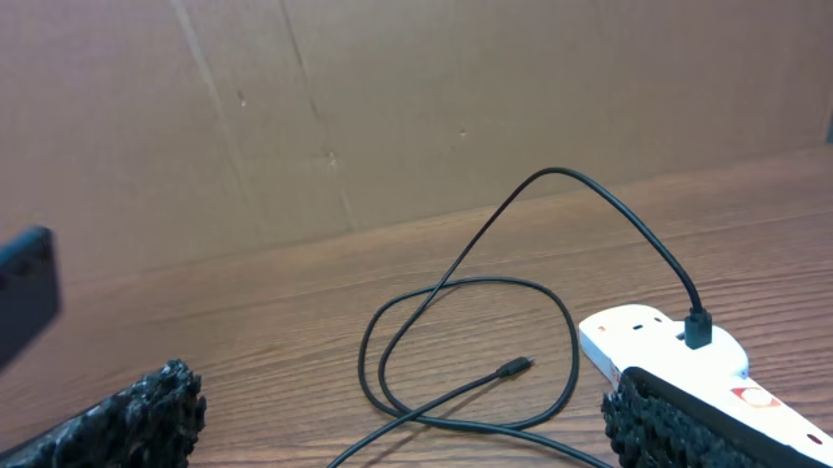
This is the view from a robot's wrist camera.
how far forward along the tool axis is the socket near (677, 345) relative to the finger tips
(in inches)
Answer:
Roughly 5.1 in
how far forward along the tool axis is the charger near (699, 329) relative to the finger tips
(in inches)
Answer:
Roughly 4.8 in
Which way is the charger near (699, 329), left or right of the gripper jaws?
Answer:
Right
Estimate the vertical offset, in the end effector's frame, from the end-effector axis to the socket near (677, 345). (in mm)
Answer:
Down by 94 mm
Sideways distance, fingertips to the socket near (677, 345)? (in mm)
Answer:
Right by 157 mm
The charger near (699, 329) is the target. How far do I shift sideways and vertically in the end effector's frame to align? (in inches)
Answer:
Right by 6.3 in / down by 3.0 in
